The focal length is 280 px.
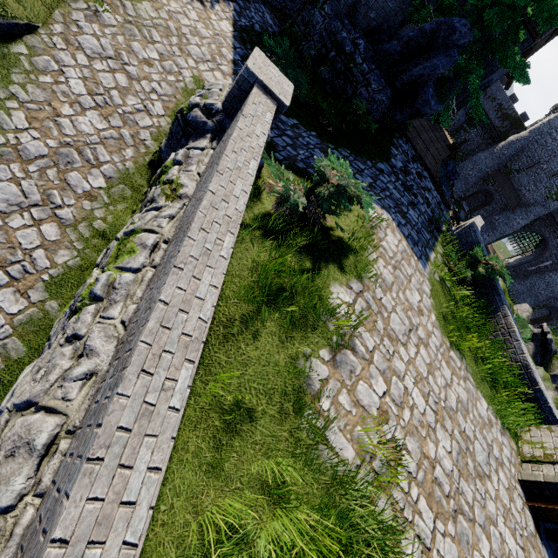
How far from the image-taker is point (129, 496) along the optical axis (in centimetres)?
174

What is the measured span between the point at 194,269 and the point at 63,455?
6.20ft

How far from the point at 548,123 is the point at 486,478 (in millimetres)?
46682

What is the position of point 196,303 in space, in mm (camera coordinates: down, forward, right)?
(227, 2553, -754)

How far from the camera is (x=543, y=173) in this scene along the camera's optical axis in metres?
35.7

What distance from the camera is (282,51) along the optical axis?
8320 mm

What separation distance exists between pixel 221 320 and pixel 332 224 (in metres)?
3.13

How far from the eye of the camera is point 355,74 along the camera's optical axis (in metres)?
10.1

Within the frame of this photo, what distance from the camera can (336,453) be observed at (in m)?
2.74

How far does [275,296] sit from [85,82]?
636 cm

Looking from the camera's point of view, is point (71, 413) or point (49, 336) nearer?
point (71, 413)

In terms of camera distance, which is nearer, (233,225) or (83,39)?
(233,225)

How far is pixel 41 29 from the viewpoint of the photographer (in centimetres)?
564

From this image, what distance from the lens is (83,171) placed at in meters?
5.57

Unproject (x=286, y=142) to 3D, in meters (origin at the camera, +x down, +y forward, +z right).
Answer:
(-3.73, 7.62, 0.20)

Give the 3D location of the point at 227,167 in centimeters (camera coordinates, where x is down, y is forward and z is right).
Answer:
(-142, 358, -66)

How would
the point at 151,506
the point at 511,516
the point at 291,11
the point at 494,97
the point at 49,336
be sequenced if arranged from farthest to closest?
the point at 494,97, the point at 291,11, the point at 511,516, the point at 49,336, the point at 151,506

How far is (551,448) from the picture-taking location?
5879mm

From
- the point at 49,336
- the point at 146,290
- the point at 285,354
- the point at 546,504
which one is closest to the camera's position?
the point at 146,290

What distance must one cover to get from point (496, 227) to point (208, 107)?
47.6 metres

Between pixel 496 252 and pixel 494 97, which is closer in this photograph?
pixel 494 97

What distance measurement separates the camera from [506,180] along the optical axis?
37531mm

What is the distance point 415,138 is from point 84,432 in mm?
15440
